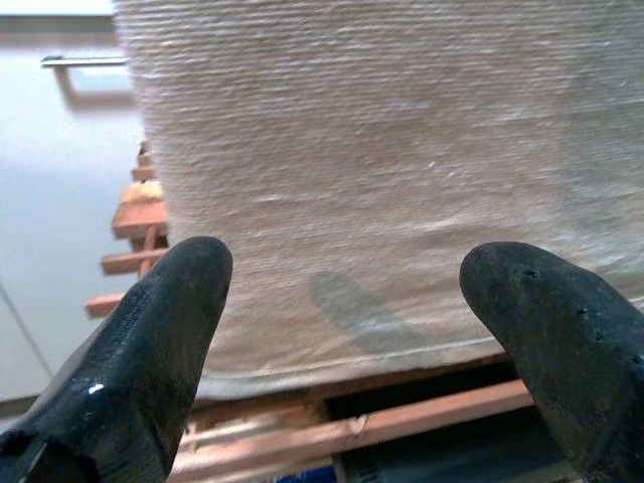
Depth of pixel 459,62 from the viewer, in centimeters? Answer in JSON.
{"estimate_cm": 12.1}
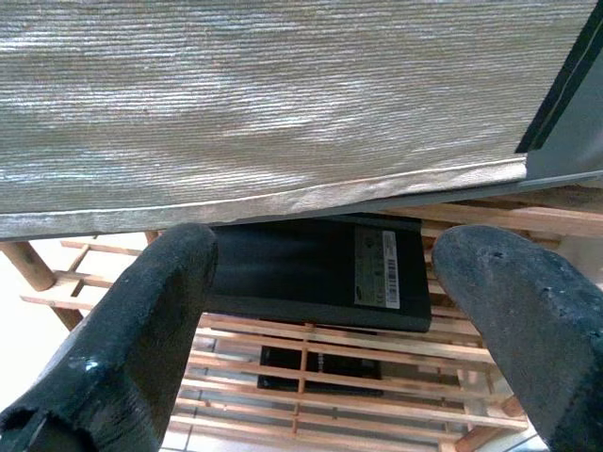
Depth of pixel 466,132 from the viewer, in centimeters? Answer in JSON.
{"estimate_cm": 19.2}
